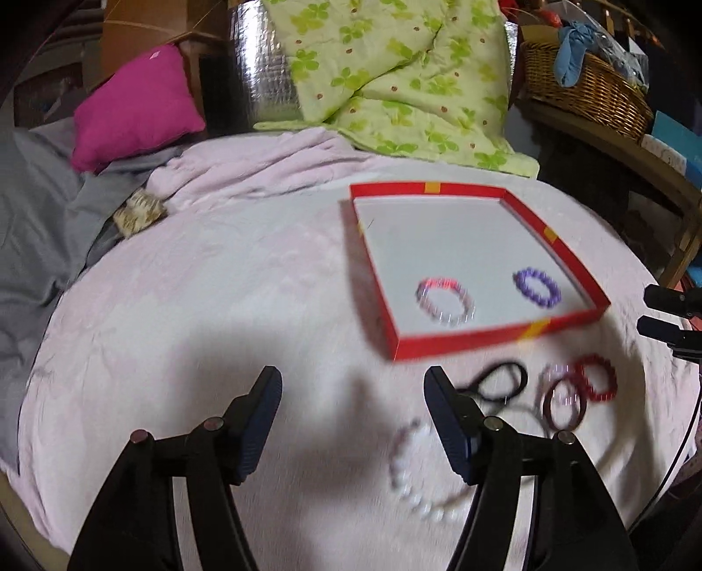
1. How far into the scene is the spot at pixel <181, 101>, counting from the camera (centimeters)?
About 43.0 centimeters.
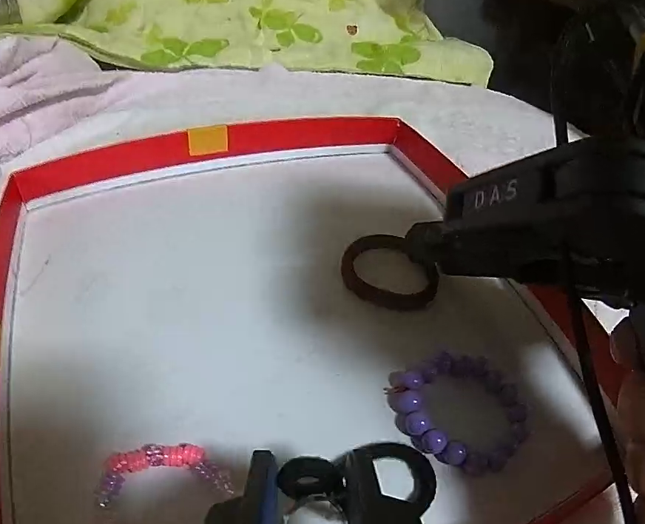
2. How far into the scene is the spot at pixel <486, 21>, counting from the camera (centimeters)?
About 92.3 centimeters.
